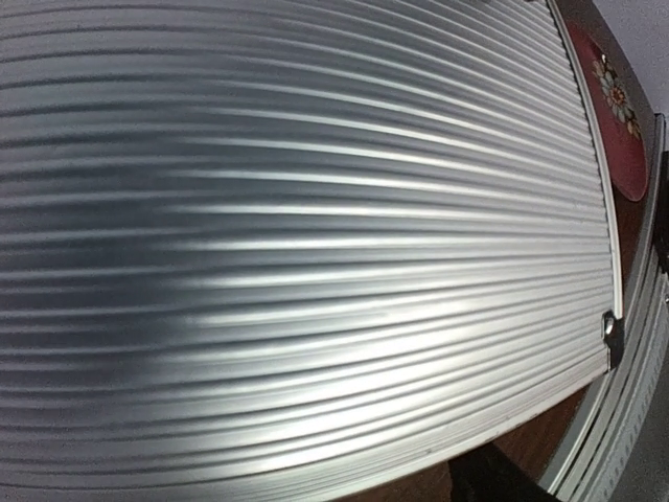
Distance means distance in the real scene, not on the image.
The spot at (253,186) and the spot at (95,214) sit about 22 mm from each other.
The range from the camera to the spot at (648,196) is 272 mm.
The straight-line distance between the spot at (648,196) and the spot at (273,48) is 404 mm.
The depth of the spot at (480,460) is 72 mm.
As the crow flies, the spot at (571,149) to the spot at (82,85) is 113 mm.
In this photo, of the spot at (571,149) and the spot at (253,186), the one closer to the camera is the spot at (253,186).
The estimated depth of the spot at (95,214) from the camera is 37 mm.
Looking through the camera, the spot at (82,85) is about 36 mm away.
